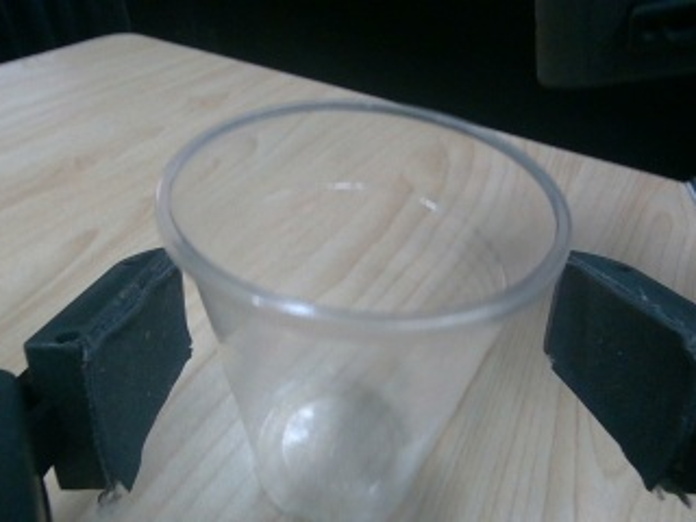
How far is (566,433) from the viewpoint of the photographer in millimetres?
154

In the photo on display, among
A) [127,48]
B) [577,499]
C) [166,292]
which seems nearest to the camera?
[166,292]

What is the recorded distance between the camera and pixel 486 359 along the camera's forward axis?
0.17 meters

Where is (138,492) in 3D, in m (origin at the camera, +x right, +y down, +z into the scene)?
(-0.059, 0.066, 0.129)

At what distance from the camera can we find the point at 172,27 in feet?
4.12

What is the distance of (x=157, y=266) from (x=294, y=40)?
1.22 m

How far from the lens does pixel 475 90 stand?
2.887 ft

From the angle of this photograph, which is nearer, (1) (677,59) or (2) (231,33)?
(1) (677,59)

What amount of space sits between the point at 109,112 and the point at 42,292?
0.18 m

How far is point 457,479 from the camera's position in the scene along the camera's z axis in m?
0.14

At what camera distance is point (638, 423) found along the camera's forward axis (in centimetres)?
7.8

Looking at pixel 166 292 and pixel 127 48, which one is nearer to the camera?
pixel 166 292

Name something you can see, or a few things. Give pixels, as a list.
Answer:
- clear plastic cup (357, 327)

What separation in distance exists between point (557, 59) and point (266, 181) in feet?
0.23

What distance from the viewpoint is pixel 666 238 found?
0.24m

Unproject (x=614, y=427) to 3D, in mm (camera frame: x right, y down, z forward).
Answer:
(46, 29, 84)

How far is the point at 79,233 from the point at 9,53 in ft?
7.03

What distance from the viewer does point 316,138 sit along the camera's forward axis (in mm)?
111
